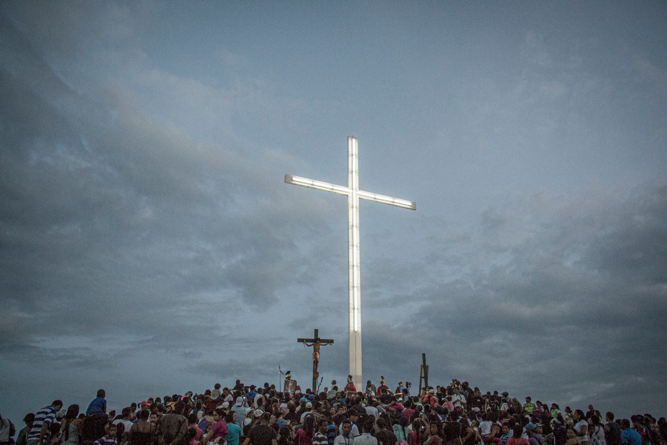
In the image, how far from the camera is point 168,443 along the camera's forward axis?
9656mm

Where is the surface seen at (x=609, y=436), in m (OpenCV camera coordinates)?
(7.18, 5.58, 11.88)

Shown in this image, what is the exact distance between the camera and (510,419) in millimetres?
11664

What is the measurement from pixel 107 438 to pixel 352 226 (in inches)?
619

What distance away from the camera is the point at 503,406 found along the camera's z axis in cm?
1834

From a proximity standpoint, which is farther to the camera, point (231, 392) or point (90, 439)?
point (231, 392)

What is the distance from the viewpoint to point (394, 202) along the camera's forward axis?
25.5 metres

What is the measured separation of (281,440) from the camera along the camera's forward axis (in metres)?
10.1

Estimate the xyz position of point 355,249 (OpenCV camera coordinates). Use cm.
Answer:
(114, 136, 2331)

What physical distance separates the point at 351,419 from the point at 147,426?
182 inches

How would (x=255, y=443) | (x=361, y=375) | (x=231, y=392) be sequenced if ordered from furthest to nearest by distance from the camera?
(x=361, y=375)
(x=231, y=392)
(x=255, y=443)

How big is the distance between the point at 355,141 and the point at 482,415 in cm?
1512

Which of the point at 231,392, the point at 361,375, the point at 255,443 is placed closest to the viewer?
the point at 255,443

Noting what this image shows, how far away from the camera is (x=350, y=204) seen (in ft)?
79.5

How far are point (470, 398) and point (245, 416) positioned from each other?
10875 mm

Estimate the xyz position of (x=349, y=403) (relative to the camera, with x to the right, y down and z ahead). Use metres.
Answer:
(0.55, 6.17, 15.58)

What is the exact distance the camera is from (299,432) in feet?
33.9

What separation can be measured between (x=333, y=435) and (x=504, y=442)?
4.08 m

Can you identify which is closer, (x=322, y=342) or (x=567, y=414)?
(x=567, y=414)

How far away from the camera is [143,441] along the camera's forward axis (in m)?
9.62

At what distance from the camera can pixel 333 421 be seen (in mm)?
12617

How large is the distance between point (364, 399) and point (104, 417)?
881cm
